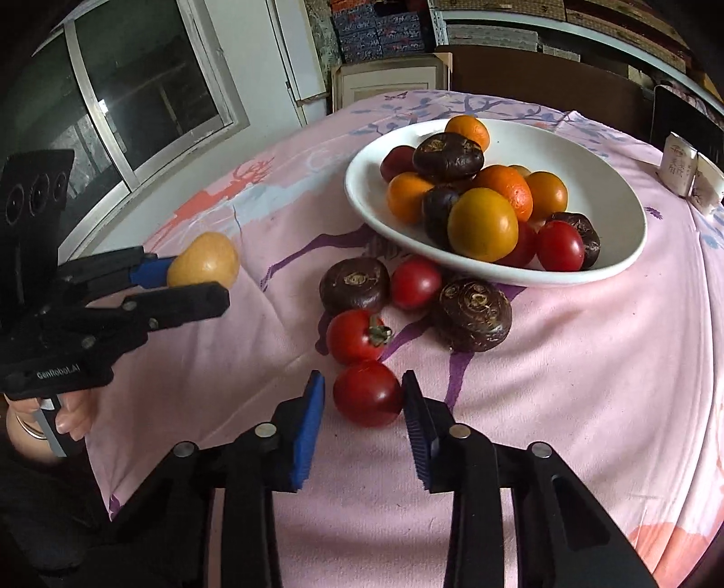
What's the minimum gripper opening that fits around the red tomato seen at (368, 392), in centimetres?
2.8
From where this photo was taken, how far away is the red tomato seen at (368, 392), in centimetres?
11.0
